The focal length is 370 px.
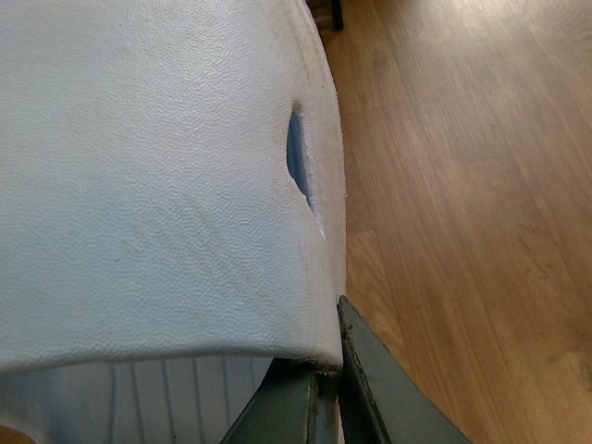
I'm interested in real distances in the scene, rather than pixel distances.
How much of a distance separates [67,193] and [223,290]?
0.100 ft

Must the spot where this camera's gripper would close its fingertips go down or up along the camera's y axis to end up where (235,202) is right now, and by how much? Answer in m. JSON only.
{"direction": "up", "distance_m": 0.027}

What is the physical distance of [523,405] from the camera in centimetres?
43.6

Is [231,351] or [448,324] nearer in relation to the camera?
[231,351]

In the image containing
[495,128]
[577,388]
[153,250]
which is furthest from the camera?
[495,128]

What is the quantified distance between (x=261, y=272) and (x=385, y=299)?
481mm

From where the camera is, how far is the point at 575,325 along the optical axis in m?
0.463

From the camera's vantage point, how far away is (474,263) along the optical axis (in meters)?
0.520

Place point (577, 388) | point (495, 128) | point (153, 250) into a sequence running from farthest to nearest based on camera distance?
point (495, 128) → point (577, 388) → point (153, 250)

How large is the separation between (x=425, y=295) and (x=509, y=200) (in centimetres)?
20.0

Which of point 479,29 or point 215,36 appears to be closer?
point 215,36

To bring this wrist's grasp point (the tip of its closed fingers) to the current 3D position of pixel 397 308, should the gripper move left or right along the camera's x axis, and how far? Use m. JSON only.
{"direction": "right", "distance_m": 0.132}

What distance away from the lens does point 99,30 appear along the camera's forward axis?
2.85 inches

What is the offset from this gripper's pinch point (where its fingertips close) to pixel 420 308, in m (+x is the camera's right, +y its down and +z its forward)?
(0.163, 0.090, 0.404)

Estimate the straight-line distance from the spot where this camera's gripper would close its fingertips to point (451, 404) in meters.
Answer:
0.441

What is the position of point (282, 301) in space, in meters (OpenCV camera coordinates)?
(-0.002, 0.013, 0.066)

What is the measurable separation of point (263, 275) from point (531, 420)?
1.673ft

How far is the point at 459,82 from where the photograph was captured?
0.666 meters

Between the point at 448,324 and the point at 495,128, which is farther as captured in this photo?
the point at 495,128

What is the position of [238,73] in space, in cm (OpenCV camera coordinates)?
(-1.2, -3.1, 7.3)

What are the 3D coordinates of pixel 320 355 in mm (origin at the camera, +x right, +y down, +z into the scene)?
(5, 24, 68)

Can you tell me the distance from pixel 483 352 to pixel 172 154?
51.2 cm

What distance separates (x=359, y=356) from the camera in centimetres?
7.2

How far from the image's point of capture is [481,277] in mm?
509

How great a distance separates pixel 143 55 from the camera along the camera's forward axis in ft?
0.232

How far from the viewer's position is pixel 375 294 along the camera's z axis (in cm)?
52.4

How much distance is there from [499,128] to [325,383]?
666mm
